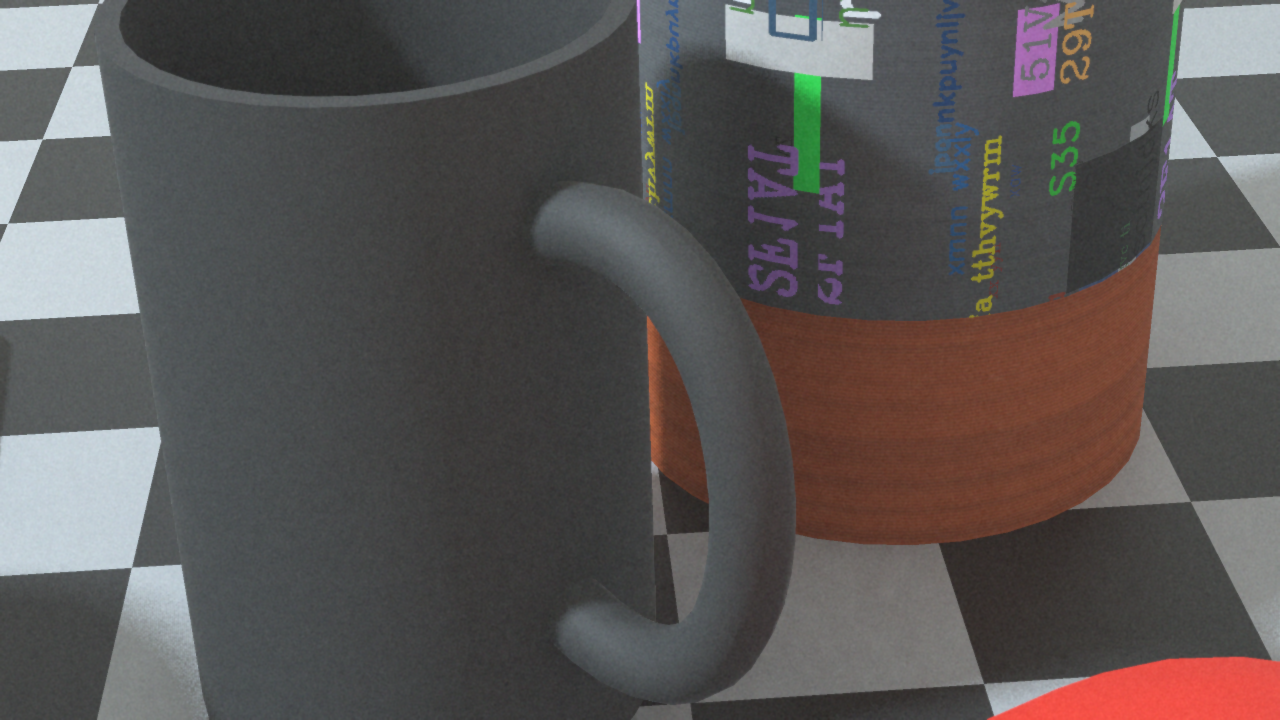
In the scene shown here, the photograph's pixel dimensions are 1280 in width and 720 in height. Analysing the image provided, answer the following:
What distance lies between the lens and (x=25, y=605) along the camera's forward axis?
333mm

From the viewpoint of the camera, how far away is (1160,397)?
0.375 meters

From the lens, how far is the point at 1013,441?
333 millimetres

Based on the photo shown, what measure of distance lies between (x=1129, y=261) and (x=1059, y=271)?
0.017 metres

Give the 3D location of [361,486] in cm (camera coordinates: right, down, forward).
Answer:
(-3.4, 1.5, 26.5)

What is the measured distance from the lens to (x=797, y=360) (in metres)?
0.327

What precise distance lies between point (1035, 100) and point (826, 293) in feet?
0.135

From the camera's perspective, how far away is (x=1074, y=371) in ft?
1.093

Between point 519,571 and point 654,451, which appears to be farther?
point 654,451

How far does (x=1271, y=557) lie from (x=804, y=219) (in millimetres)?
91

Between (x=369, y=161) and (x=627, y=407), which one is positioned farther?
(x=627, y=407)

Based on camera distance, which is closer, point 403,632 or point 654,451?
point 403,632

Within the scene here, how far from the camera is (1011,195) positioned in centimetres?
31.1

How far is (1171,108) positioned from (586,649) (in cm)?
12.8

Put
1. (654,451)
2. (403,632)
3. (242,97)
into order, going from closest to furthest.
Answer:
(242,97) → (403,632) → (654,451)

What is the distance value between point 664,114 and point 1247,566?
4.41 inches

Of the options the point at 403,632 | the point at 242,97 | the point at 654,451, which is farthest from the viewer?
the point at 654,451

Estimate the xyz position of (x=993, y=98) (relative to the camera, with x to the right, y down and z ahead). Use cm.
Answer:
(4.9, -3.6, 30.3)

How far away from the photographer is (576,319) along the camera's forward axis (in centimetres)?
26.6

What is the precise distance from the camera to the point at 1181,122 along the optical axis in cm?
47.4

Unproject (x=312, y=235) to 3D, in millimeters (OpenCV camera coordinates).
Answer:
(-37, -14, 248)

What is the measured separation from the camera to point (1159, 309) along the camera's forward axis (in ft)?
1.320

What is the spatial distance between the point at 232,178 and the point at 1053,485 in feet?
0.497
